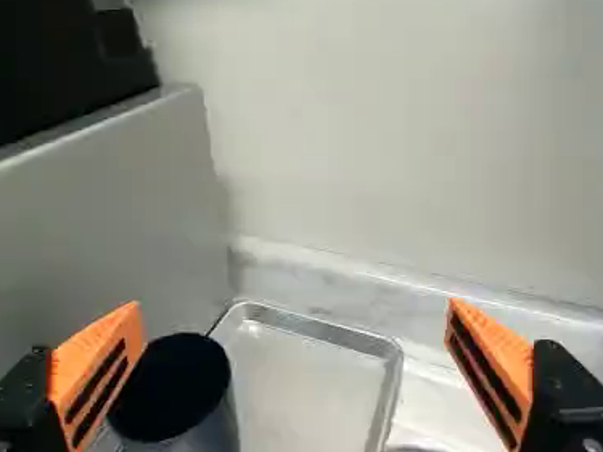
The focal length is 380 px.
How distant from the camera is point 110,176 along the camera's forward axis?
300mm

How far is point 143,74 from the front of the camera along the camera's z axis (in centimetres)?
35.6

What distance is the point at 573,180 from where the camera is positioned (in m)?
0.37

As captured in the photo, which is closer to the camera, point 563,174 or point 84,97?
point 84,97

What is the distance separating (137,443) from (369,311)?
333 mm

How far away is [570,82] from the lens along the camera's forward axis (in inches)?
13.12

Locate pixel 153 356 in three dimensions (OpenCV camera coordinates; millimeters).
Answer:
(-116, 103, 300)

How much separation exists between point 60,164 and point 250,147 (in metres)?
0.26

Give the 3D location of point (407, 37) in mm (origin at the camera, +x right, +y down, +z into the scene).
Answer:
(99, -175, 361)

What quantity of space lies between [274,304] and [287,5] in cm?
37.6

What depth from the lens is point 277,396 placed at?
453 mm

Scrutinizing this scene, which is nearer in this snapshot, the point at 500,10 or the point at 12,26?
the point at 12,26

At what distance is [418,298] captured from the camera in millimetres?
474

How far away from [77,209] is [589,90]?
0.42 meters

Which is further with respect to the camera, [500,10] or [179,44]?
[179,44]

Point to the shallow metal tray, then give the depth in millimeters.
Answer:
[309,385], 461 millimeters

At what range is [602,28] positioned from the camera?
308 millimetres

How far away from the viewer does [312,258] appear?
521 millimetres
